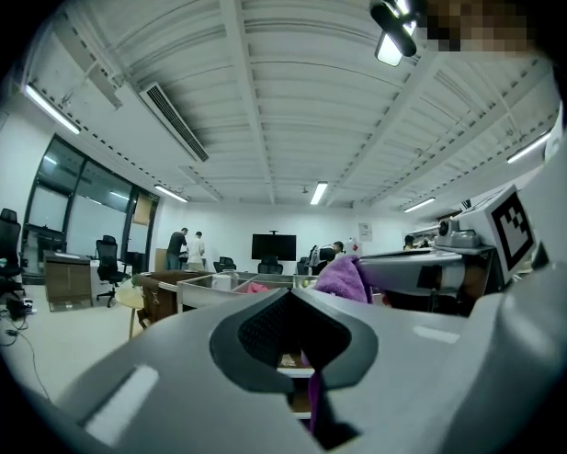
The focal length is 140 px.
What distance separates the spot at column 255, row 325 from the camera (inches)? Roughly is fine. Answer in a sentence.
From the look of it, the spot at column 255, row 325 is 3 inches from the camera.
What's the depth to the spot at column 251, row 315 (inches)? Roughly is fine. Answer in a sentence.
The distance from the camera to the spot at column 251, row 315 is 3 inches.
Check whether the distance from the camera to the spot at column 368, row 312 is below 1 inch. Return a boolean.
False
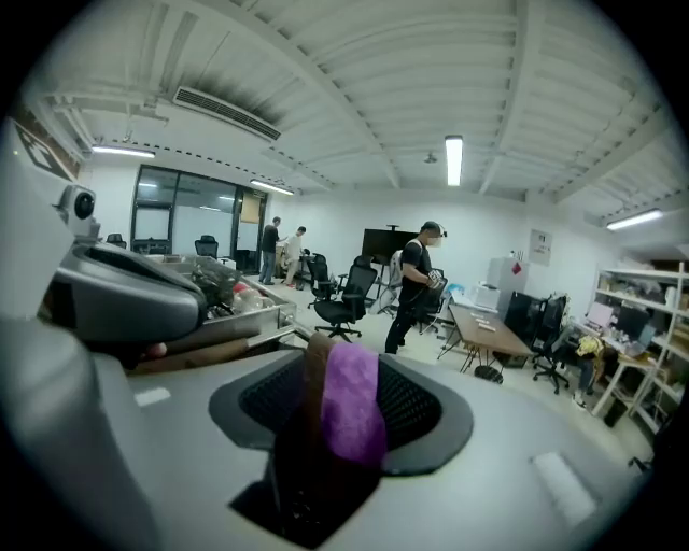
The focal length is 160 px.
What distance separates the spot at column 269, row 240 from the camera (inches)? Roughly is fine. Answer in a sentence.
From the look of it, the spot at column 269, row 240 is 144 inches from the camera.
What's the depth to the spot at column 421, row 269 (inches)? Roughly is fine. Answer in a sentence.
The distance from the camera to the spot at column 421, row 269 is 56 inches.
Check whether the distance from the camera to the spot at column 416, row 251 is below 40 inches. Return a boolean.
False
